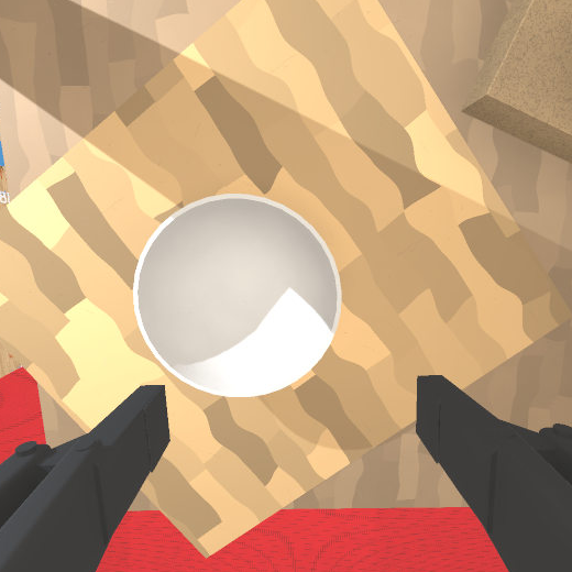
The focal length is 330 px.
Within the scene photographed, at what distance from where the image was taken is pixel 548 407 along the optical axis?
29.7 cm

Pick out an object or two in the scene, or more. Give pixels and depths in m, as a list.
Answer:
- bowl (237, 295): 0.271 m
- box (540, 69): 0.219 m

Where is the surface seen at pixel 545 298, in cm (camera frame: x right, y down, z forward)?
(21.9, 1.1, 27.9)

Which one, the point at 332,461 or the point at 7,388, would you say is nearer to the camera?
the point at 332,461

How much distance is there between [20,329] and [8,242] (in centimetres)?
7.4

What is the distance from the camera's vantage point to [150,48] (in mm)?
243

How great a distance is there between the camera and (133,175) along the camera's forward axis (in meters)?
0.258

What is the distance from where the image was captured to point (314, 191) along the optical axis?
0.262 metres

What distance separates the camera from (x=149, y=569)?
1.410 meters

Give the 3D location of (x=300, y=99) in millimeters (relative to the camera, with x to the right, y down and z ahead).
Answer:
(11, -142, 250)

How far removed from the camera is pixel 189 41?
0.796 feet

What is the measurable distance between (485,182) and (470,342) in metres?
0.134

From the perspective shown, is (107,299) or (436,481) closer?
(107,299)

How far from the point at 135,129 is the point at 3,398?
4.989 ft

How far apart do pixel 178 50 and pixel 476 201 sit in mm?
258

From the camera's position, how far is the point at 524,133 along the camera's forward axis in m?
0.248

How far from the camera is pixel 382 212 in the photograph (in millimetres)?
265

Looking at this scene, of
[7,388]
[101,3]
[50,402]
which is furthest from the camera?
[7,388]
